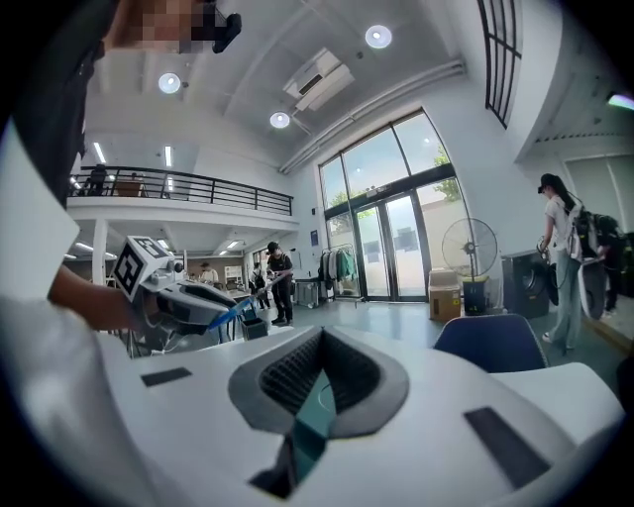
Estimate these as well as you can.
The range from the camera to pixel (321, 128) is 3.93m.
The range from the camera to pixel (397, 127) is 2.99m.
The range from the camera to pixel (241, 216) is 3.63m.
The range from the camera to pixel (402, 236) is 3.17m.
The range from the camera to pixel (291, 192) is 5.32m.
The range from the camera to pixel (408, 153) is 2.91m.
